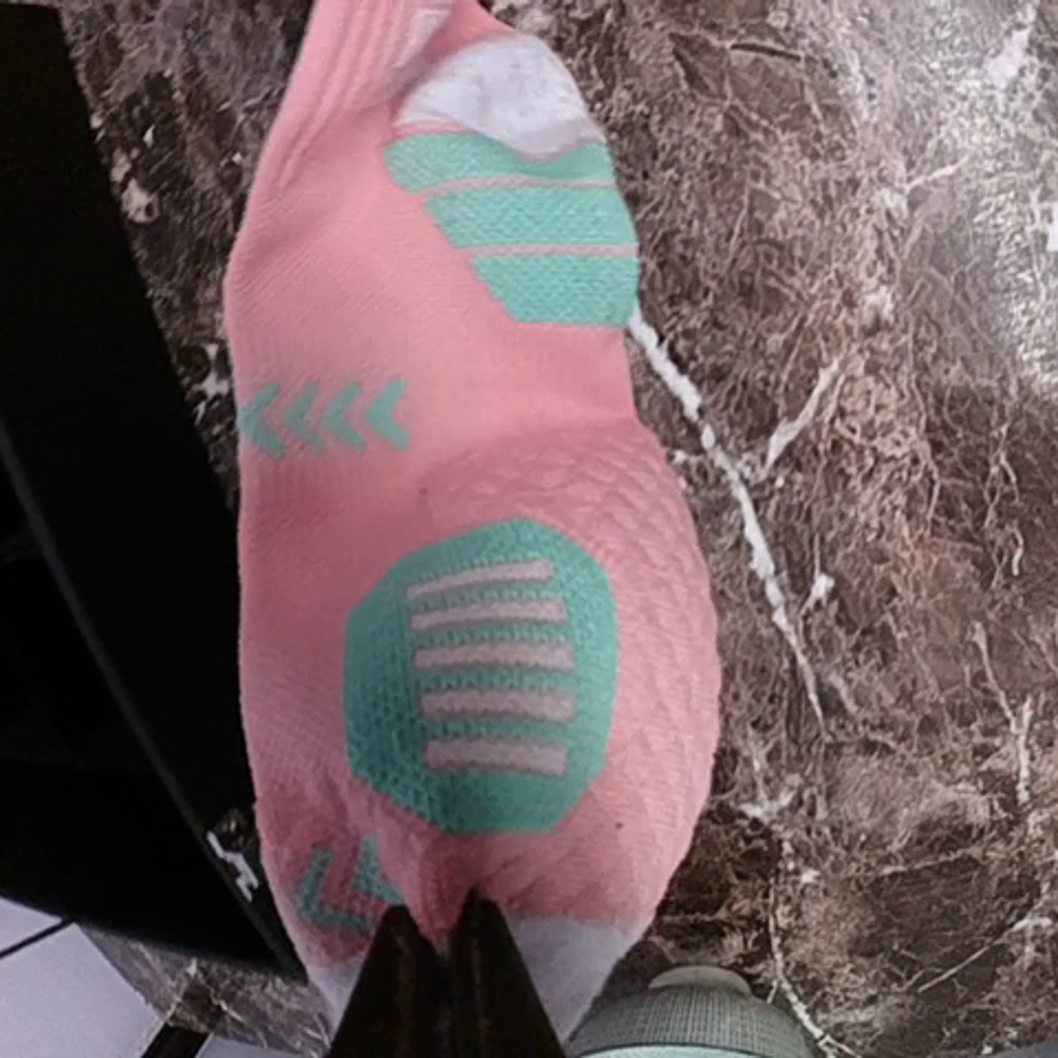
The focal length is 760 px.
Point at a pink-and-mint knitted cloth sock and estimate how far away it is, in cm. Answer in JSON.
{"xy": [481, 671], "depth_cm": 10.0}
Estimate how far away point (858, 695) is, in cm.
20.3
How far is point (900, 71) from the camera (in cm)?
13.3
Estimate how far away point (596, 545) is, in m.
0.113
